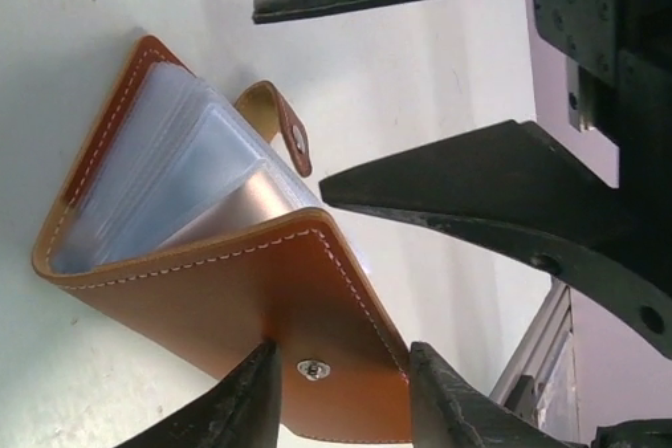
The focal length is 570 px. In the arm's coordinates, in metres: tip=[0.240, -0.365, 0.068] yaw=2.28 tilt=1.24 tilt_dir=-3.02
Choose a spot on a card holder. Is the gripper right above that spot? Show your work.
Card holder: pixel (235, 286)
Going straight down, the gripper lands at: (342, 353)
Offset right in the picture ≈ -0.030 m
Offset up in the picture ≈ 0.017 m
Picture right, in the arm's axes = (cos(yaw), sin(yaw)) = (cos(2.28), sin(2.28)) = (-0.651, 0.759)
Picture up, in the arm's axes = (-sin(yaw), cos(yaw)) = (-0.759, -0.651)
Move = offset right × picture right + offset up × picture up = -0.030 × (-0.651, 0.759) + 0.017 × (-0.759, -0.651) = (0.007, -0.034) m
Goal = tip + move = (0.240, -0.365) + (0.007, -0.034) = (0.247, -0.399) m
Length of the move = √(0.007² + (-0.034)²) = 0.035 m
Lined up (within 0.02 m)? 0.035 ≥ 0.02, so no
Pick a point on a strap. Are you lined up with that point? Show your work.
Strap: pixel (261, 105)
Going straight down, the gripper lands at: (342, 353)
Offset right in the picture ≈ 0.022 m, after correcting for the viewing angle (in raw pixels, the point is left of the landing spot)
Offset up in the picture ≈ 0.081 m
Picture right, in the arm's axes = (cos(yaw), sin(yaw)) = (cos(2.28), sin(2.28)) = (-0.651, 0.759)
Picture up, in the arm's axes = (-sin(yaw), cos(yaw)) = (-0.759, -0.651)
Move = offset right × picture right + offset up × picture up = 0.022 × (-0.651, 0.759) + 0.081 × (-0.759, -0.651) = (-0.076, -0.036) m
Goal = tip + move = (0.240, -0.365) + (-0.076, -0.036) = (0.164, -0.401) m
Length of the move = √((-0.076)² + (-0.036)²) = 0.084 m
Lined up (within 0.02 m)? 0.084 ≥ 0.02, so no
